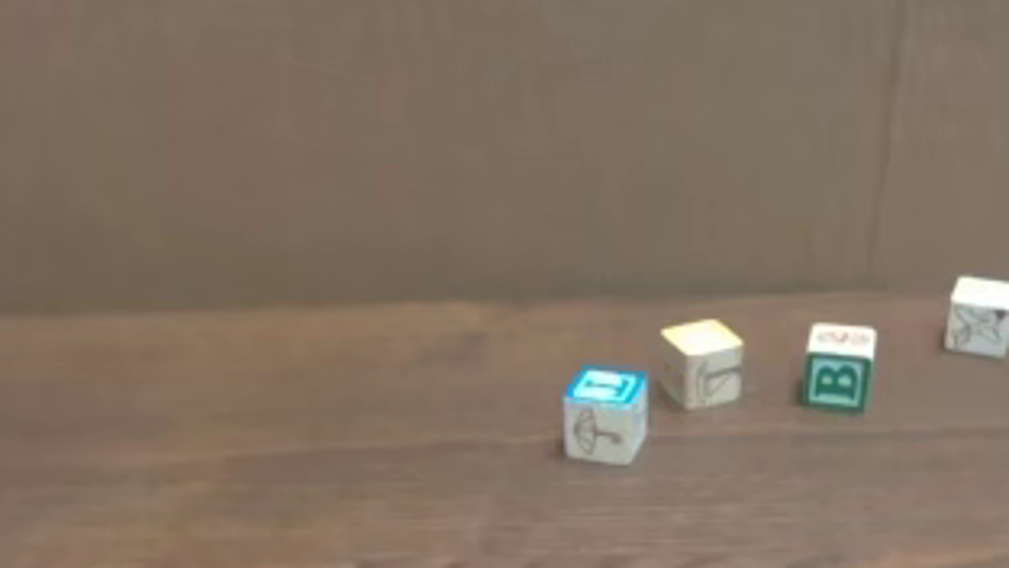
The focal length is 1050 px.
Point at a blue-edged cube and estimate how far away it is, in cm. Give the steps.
Position in the image: (604, 392)
Endpoints: (606, 369), (606, 463)
Size in pixels = 463 - 369 = 94 px
Physical size ≈ 4.1 cm
Depth = focal length · physical size / size in pixels = 1050 · 4.1 / 94 = 45.8 cm
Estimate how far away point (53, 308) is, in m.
0.686
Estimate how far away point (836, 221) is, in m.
0.611
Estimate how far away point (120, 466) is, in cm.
47.5
